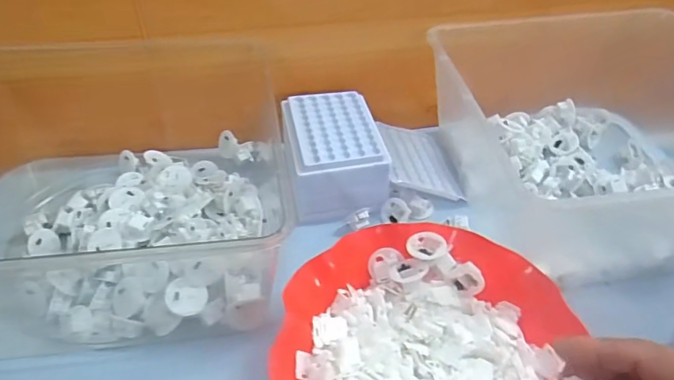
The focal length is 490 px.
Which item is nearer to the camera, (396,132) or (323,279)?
(323,279)

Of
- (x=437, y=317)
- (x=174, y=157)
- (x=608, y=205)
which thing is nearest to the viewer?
(x=437, y=317)

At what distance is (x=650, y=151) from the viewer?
593 mm

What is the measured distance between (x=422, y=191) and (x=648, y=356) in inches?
12.29

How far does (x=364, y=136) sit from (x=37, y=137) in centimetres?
38.8

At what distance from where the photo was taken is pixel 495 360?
14.47 inches

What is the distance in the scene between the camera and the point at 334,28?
2.056 ft

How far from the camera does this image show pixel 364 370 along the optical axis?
353 mm

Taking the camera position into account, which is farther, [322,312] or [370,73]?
[370,73]

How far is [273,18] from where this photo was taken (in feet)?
2.014

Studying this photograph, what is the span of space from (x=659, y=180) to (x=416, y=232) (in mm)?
271

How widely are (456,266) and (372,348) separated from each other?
101mm

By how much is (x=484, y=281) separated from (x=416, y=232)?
0.226ft

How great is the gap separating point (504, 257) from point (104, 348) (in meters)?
0.340

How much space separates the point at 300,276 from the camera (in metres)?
0.394

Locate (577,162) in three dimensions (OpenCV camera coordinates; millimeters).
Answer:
(274, -31, 560)

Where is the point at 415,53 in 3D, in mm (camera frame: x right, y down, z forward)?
(100, -174, 631)

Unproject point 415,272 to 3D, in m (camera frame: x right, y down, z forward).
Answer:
(0.066, 0.069, 0.415)

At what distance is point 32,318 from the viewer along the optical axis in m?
0.410

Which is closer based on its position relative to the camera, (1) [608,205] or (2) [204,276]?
(2) [204,276]

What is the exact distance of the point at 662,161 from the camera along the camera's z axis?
571 mm

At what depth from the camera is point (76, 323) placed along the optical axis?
40.4 centimetres

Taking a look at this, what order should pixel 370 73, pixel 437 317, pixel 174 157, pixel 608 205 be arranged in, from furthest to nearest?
pixel 370 73
pixel 174 157
pixel 608 205
pixel 437 317
